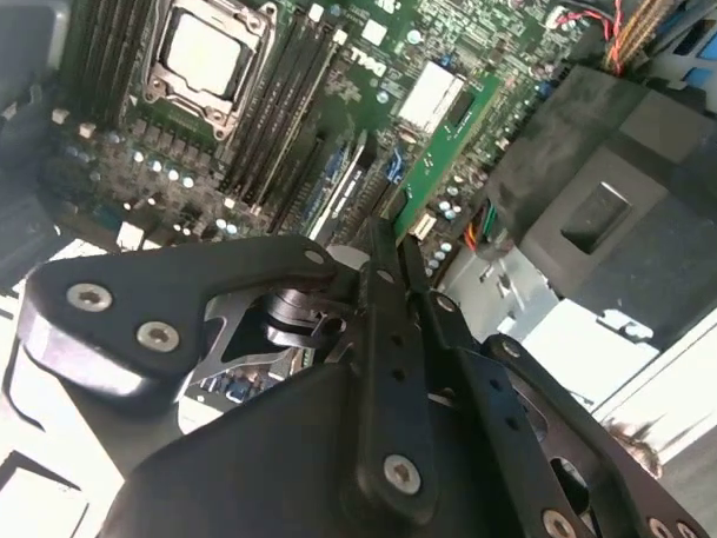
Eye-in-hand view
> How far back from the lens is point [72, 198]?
~0.365 m
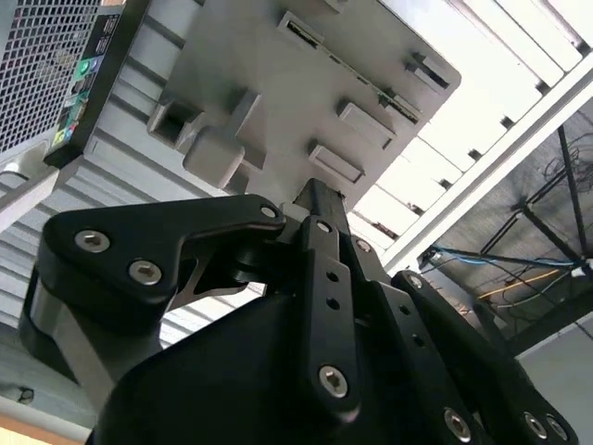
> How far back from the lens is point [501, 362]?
~0.098 m
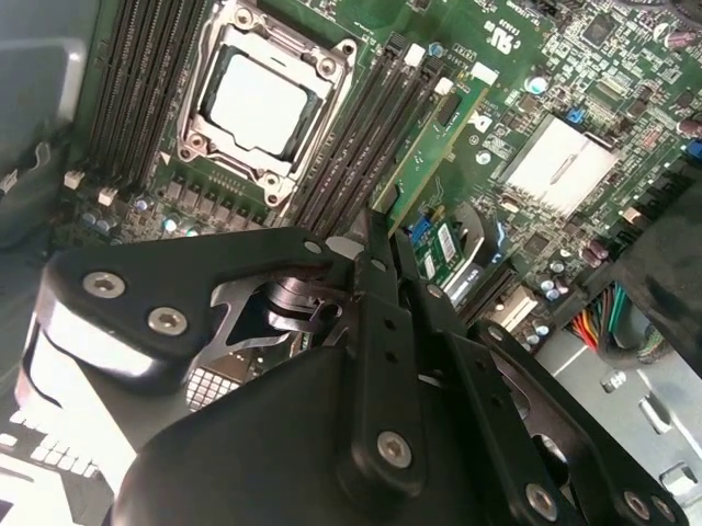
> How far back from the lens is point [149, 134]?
~0.243 m
